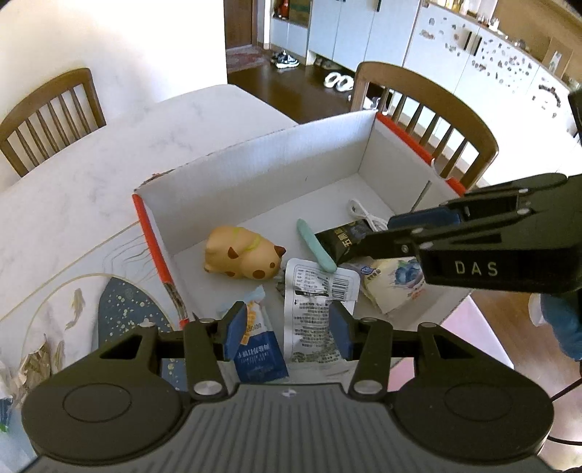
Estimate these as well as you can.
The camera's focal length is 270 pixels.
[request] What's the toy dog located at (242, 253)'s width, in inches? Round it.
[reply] 2in.
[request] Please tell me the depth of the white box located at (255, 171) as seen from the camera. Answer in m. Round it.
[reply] 0.26m.
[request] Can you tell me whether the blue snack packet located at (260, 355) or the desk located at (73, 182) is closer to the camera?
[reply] The blue snack packet.
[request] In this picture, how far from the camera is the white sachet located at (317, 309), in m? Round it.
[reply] 0.23m.
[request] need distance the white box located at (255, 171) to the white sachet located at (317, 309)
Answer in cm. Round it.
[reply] 14cm.
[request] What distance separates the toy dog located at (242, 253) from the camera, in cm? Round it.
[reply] 25cm.
